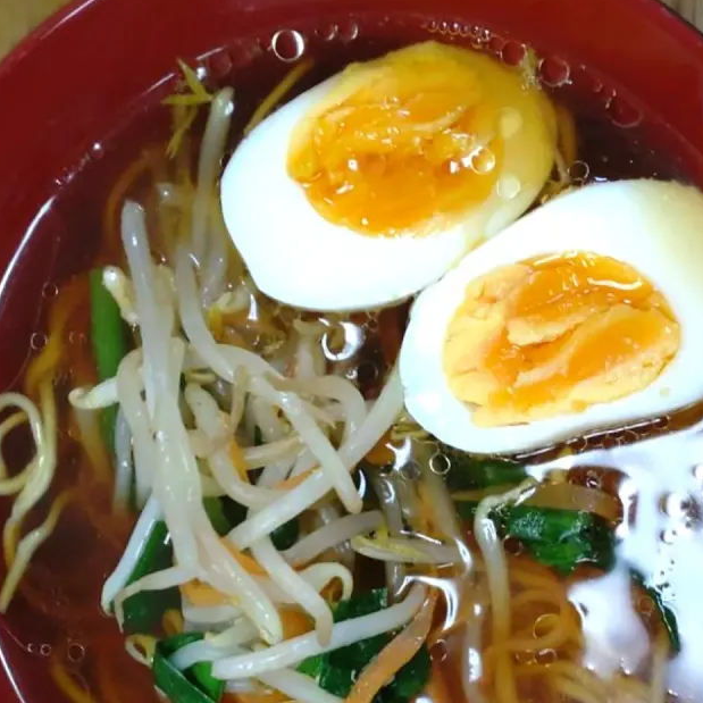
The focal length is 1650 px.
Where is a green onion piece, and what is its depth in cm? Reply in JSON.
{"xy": [107, 343], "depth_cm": 26.5}
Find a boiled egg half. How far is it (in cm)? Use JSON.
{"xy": [584, 320], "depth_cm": 24.2}
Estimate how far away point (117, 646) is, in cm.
26.9
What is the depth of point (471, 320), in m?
0.246
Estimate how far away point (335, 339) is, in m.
0.263
